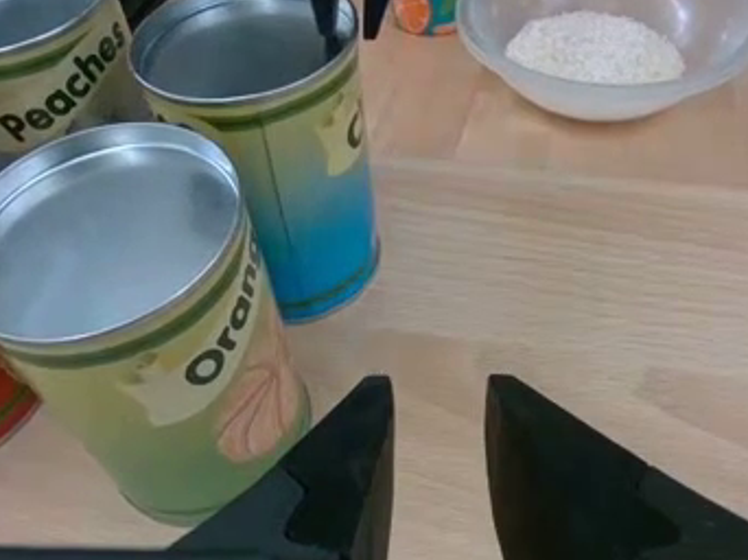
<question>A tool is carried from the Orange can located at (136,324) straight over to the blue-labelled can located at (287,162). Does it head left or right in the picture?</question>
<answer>Right</answer>
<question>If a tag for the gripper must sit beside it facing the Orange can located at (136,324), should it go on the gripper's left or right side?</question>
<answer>Left</answer>
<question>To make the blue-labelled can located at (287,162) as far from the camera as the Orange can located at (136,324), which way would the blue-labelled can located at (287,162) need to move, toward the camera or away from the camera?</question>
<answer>Toward the camera</answer>
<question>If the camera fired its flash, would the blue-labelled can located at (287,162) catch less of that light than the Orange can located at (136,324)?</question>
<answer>Yes</answer>
